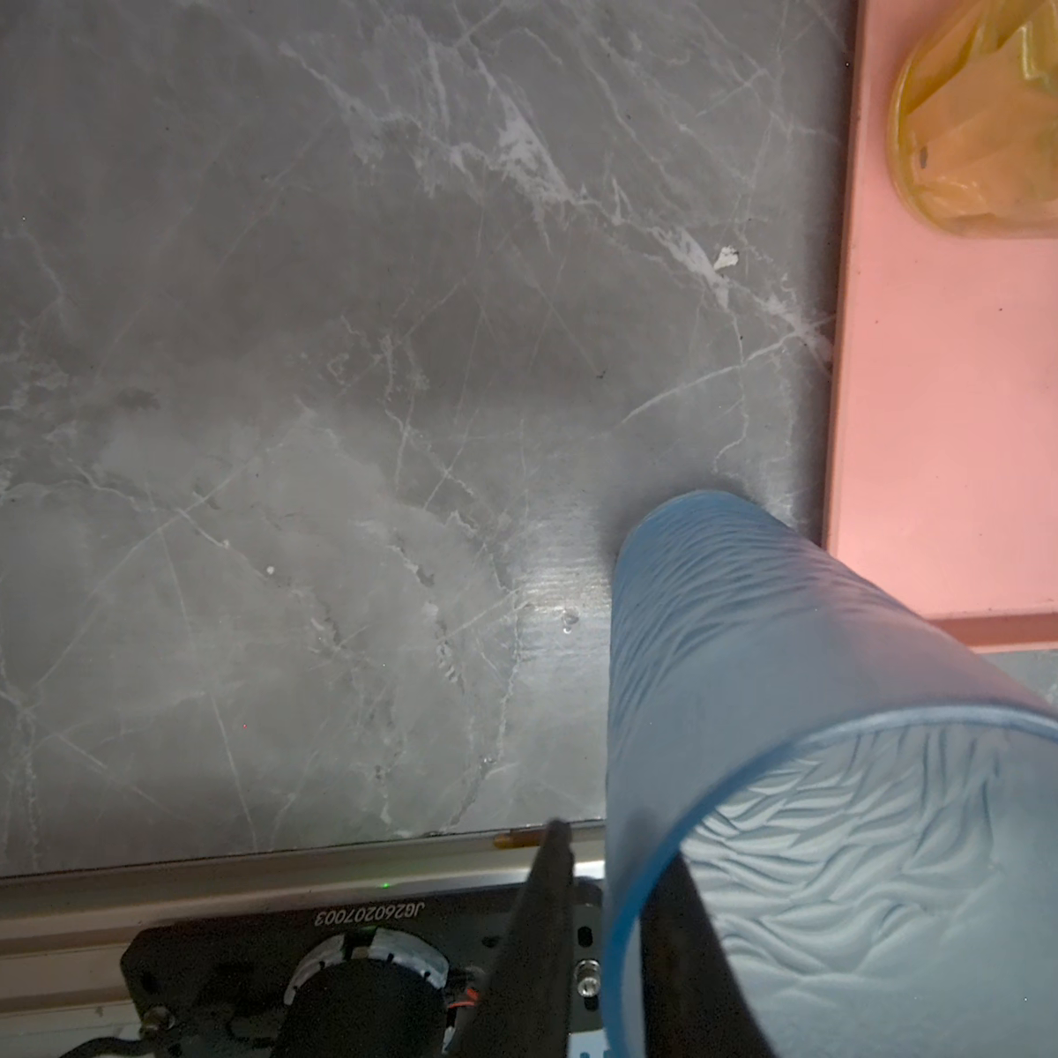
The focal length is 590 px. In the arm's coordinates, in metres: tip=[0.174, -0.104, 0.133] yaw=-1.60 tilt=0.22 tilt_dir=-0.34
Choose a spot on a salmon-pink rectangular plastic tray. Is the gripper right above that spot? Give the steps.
Salmon-pink rectangular plastic tray: pixel (996, 512)
Spot straight below the gripper: (589, 576)
Offset right in the picture ≈ 0.146 m
Offset up in the picture ≈ 0.019 m
Picture right, in the arm's axes = (cos(yaw), sin(yaw)) = (cos(-1.60), sin(-1.60)) = (-0.029, -1.000)
Picture up, in the arm's axes = (-sin(yaw), cos(yaw)) = (1.000, -0.029)
Move = offset right × picture right + offset up × picture up = 0.146 × (-0.029, -1.000) + 0.019 × (1.000, -0.029) = (0.015, -0.147) m
Target = tip + move = (0.174, -0.104) + (0.015, -0.147) = (0.189, -0.251) m
Distance to move = √(0.015² + (-0.147)²) = 0.148 m
Lined up (within 0.02 m)? 0.148 ≥ 0.02, so no
